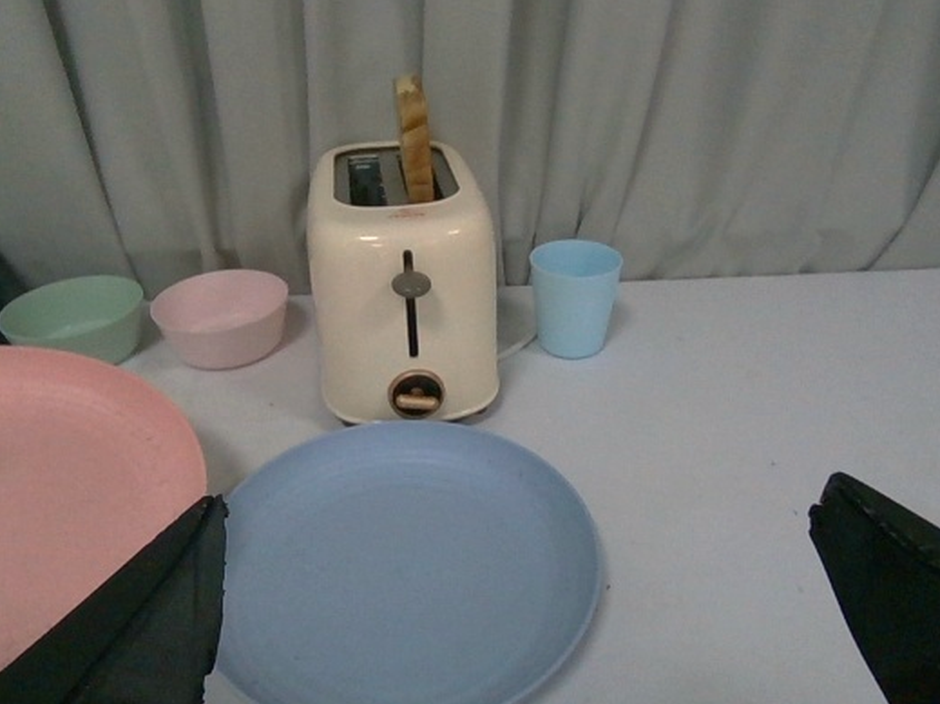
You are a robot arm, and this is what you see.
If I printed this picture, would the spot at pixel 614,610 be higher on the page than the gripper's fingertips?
No.
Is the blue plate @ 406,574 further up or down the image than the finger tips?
The blue plate @ 406,574 is further down in the image.
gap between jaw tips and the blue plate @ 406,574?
33.2 centimetres in a straight line.
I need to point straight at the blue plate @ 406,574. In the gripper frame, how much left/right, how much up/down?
Shift 2.4 centimetres to the left and 25.4 centimetres down.
